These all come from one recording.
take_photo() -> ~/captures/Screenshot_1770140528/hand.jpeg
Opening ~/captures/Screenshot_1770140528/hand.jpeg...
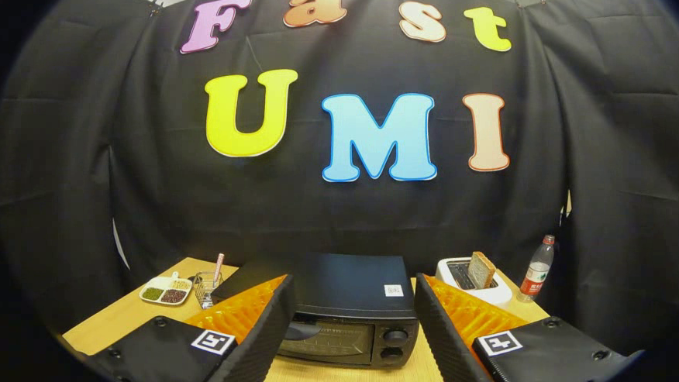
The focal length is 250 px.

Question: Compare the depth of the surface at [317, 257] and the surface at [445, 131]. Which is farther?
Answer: The surface at [445, 131].

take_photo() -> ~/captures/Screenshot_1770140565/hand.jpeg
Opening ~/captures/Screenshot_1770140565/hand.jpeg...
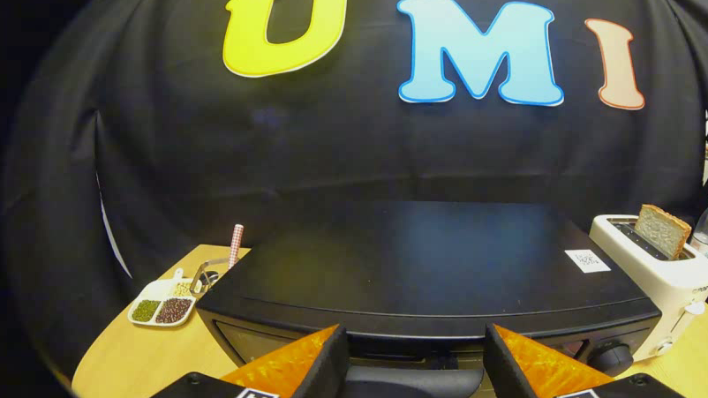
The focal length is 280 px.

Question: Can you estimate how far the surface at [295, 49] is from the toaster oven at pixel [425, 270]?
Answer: 20.6 inches.

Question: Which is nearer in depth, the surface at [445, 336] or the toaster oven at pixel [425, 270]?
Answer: The surface at [445, 336].

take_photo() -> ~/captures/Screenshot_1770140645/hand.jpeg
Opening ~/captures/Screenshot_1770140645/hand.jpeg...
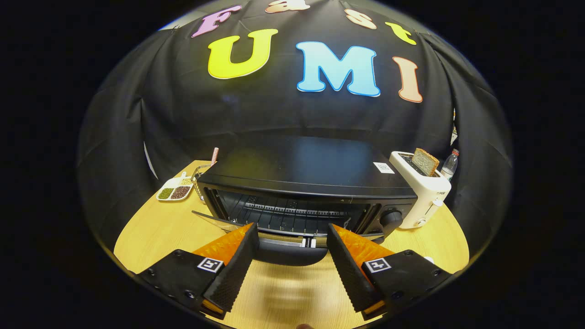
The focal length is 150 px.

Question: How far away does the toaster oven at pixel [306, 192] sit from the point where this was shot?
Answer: 6.7 inches.

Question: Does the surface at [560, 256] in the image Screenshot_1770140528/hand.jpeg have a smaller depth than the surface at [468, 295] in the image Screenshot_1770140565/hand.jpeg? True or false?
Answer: False.

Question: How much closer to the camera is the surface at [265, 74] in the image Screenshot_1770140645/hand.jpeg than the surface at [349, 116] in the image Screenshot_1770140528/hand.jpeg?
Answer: 10.4 inches.

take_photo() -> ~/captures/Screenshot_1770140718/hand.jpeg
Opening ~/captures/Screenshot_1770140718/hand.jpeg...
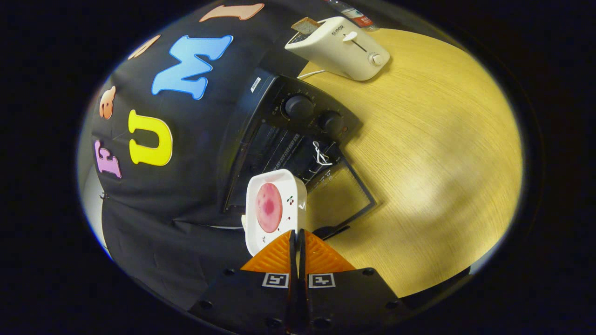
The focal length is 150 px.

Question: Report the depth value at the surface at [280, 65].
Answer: 17.8 inches.

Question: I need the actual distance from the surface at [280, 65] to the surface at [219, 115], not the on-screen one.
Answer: 13.3 inches.

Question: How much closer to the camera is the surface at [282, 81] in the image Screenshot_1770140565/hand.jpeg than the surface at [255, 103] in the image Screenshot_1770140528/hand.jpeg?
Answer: 7.7 inches.

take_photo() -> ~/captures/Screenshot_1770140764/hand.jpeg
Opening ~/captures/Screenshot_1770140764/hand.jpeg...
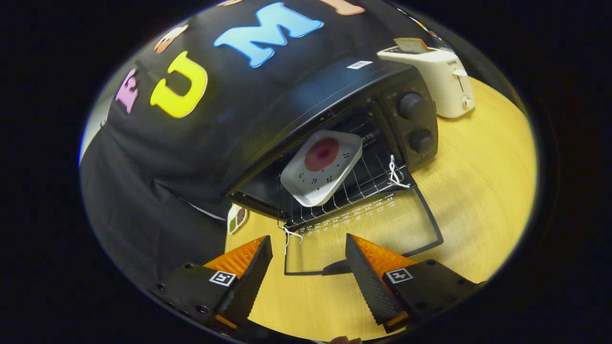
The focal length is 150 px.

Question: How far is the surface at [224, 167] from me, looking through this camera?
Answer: 24.0 inches.

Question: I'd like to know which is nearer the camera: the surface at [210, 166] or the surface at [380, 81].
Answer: The surface at [380, 81].

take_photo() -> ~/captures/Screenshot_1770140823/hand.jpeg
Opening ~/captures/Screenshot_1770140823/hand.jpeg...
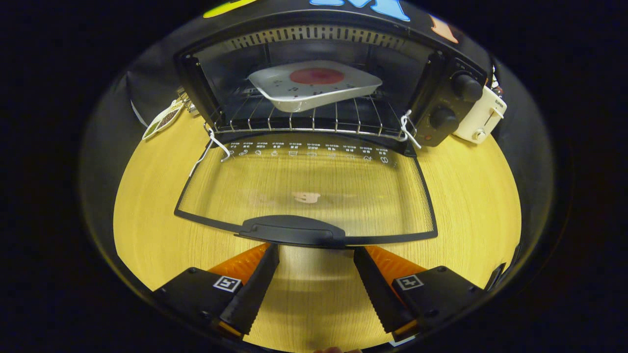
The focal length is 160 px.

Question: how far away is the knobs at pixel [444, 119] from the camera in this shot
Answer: 4.9 inches.

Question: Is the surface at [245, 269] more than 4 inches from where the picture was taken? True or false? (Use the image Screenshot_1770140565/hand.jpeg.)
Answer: True.

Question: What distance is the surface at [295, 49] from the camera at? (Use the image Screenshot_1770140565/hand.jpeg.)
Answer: 18.9 inches.

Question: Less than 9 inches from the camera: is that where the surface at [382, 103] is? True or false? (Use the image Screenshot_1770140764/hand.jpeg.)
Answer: True.

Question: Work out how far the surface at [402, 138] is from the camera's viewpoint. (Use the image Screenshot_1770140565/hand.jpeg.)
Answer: 20.1 inches.

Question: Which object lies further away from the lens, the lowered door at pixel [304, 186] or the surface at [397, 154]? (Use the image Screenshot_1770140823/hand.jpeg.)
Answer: The surface at [397, 154].

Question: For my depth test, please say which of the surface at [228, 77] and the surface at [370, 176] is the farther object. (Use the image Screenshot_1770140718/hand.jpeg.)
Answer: The surface at [228, 77].

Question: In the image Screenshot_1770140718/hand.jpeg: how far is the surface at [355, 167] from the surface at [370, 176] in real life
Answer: 1.4 inches.

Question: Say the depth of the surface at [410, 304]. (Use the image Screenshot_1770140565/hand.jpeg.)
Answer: 6.2 inches.

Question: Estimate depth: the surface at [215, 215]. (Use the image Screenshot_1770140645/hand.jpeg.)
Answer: 8.8 inches.

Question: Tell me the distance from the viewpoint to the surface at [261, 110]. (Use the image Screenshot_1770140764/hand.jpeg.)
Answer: 19.1 inches.

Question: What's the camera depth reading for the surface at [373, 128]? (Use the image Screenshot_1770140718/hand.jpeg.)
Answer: 8.9 inches.

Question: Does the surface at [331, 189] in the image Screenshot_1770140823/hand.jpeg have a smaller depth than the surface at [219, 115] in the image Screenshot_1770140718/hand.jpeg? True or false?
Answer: True.

